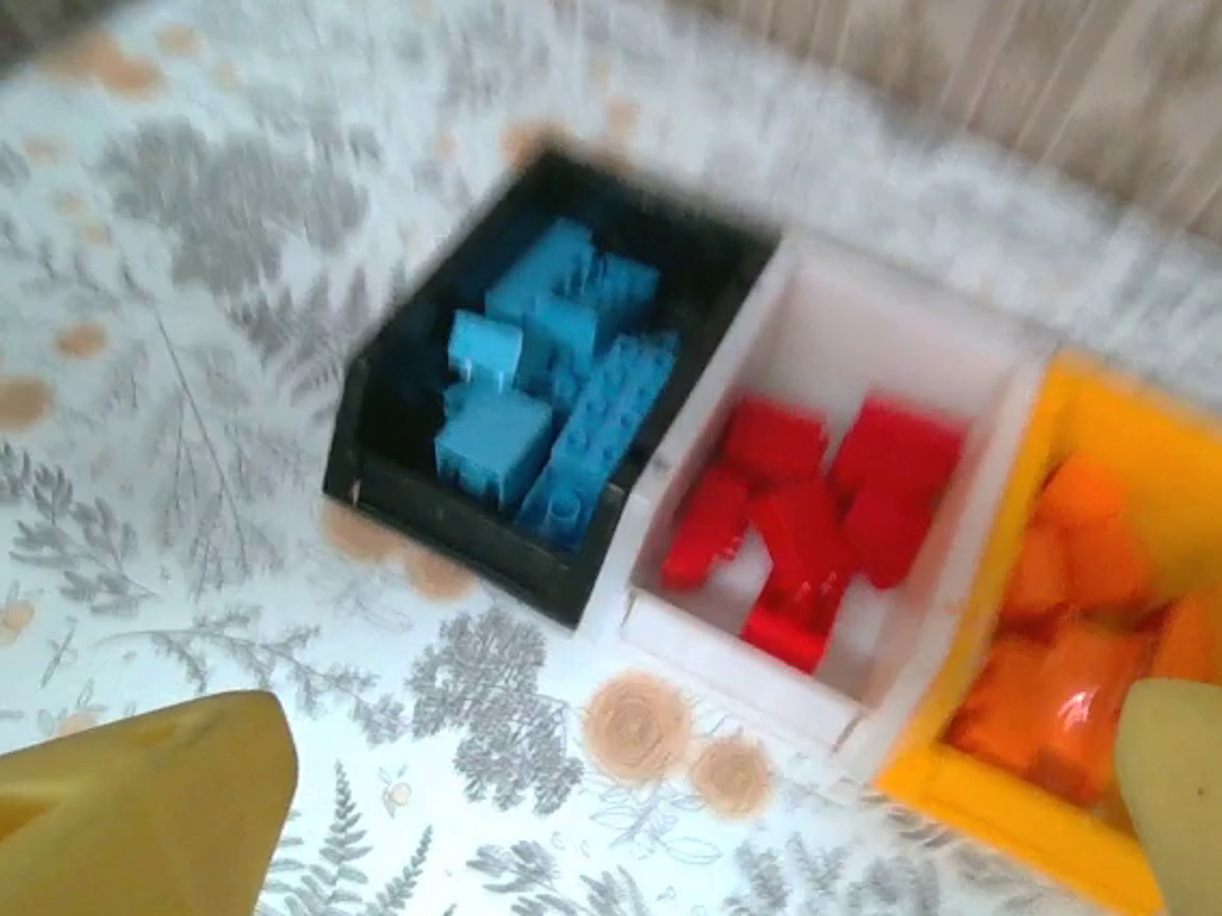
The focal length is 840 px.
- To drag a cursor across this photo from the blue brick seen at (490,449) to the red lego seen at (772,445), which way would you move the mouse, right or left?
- right
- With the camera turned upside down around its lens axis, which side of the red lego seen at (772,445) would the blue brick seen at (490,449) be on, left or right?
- right
